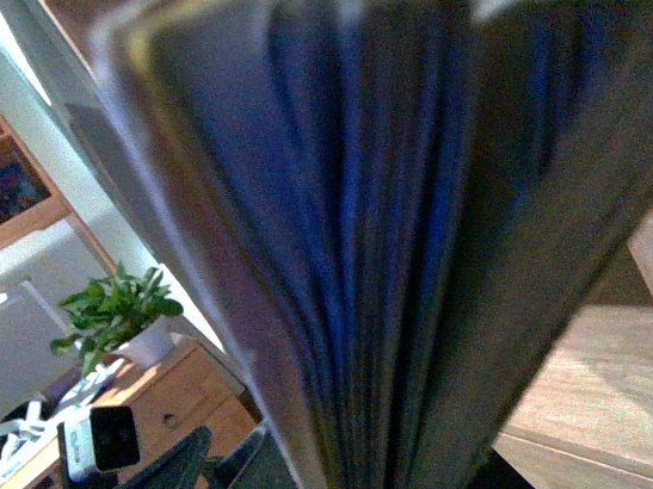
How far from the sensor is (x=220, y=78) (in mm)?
68

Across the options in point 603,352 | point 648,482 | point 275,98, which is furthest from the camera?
point 603,352

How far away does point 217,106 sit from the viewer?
0.222 feet

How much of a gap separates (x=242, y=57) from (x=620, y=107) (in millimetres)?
59

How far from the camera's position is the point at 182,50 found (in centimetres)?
6.8

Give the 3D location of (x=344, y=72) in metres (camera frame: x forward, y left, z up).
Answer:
(0.066, -0.002, 0.024)

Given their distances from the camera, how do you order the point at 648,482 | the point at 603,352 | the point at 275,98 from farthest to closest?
the point at 603,352, the point at 648,482, the point at 275,98

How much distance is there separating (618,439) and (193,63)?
0.460 m

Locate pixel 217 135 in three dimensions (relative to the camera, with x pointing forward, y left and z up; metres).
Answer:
(0.068, 0.016, 0.016)

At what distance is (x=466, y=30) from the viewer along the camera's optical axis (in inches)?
2.70

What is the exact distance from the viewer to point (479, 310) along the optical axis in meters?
0.072

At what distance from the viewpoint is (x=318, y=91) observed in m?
0.066

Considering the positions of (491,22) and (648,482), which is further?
(648,482)

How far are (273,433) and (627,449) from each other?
0.426 metres

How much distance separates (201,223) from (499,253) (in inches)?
1.75

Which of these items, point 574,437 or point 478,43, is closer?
point 478,43

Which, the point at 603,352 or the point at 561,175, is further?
the point at 603,352

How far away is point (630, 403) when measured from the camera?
419 millimetres

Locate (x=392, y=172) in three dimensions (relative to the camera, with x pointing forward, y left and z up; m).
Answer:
(0.067, -0.009, 0.010)

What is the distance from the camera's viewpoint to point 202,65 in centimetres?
6.8

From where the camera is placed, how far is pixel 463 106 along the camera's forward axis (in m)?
0.069

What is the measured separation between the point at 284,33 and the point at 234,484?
6.1cm
